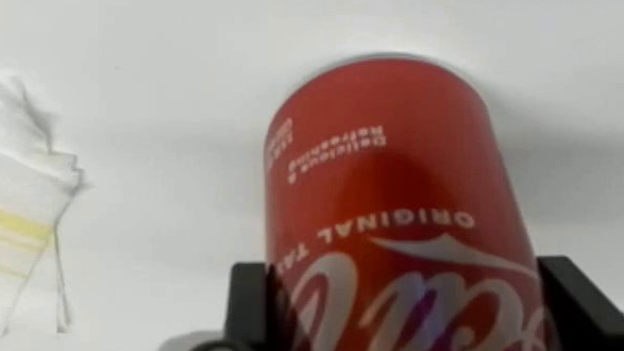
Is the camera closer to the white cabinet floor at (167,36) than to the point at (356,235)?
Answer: No
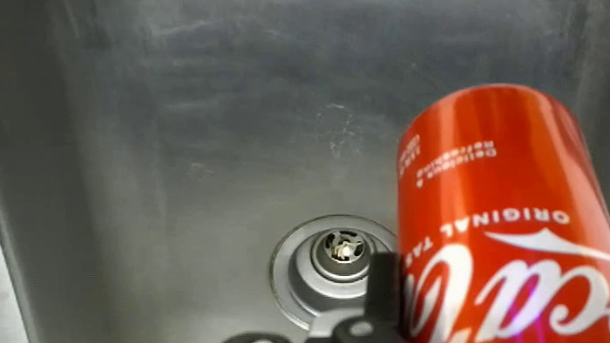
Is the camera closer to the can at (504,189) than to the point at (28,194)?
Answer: Yes
